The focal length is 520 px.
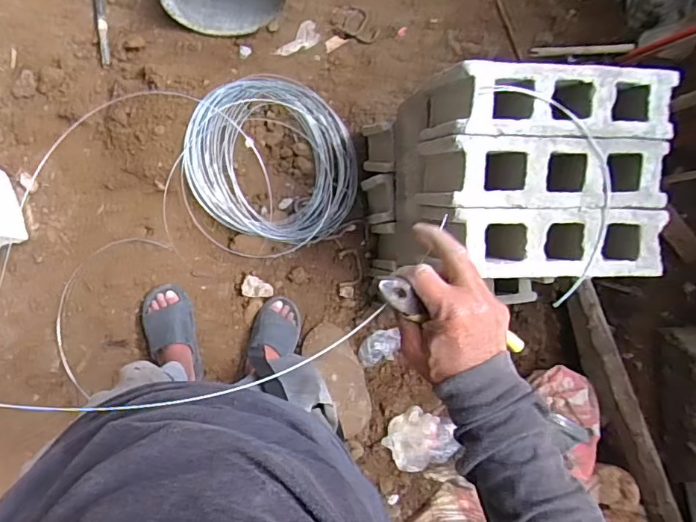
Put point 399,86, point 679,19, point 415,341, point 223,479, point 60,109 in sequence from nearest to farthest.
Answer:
1. point 223,479
2. point 415,341
3. point 60,109
4. point 399,86
5. point 679,19

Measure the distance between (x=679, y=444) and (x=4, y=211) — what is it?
2018 millimetres

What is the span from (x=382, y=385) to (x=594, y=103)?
0.885 metres

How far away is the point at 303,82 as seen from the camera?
1458 millimetres

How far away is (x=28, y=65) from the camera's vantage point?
1280 mm

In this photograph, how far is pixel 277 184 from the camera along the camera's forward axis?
4.641ft

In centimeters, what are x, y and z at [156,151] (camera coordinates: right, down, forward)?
(-44.9, -25.6, 117.7)

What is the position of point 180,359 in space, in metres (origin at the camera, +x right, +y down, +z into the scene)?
(-0.400, 0.235, 1.201)

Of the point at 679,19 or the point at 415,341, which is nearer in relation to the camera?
the point at 415,341

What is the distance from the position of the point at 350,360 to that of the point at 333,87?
76.1 cm

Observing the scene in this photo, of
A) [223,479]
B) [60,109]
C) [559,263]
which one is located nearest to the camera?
[223,479]

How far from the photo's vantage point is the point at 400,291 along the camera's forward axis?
46.5 cm

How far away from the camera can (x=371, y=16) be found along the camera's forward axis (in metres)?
1.517

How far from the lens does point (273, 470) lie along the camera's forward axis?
1.174 ft

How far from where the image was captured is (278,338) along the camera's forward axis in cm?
130.9

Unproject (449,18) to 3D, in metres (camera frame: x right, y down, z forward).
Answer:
(0.302, -0.734, 1.601)

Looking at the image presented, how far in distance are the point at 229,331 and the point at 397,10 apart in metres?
1.057

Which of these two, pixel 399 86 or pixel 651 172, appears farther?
pixel 399 86

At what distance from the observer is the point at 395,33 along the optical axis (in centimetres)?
152.4

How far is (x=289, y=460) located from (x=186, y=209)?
0.934m

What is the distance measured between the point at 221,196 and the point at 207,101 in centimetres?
22.8

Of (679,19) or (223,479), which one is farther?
(679,19)

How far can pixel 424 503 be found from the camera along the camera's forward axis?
1382 mm
